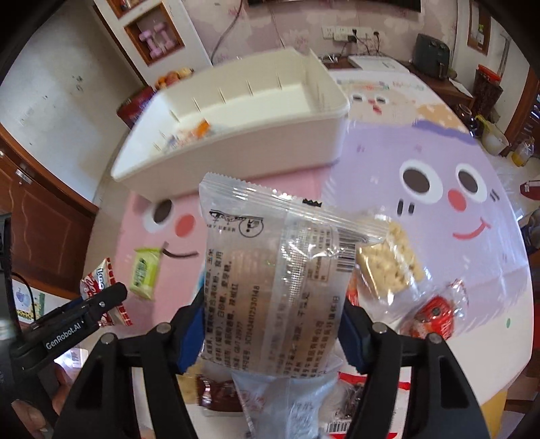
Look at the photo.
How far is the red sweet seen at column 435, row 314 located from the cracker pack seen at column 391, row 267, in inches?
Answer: 2.4
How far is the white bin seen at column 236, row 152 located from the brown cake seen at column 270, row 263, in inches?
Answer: 6.2
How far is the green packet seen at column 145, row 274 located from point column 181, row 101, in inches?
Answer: 13.4
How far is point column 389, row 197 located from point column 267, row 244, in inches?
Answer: 7.2
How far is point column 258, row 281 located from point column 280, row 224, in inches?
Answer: 1.0
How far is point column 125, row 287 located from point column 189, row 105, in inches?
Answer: 14.5
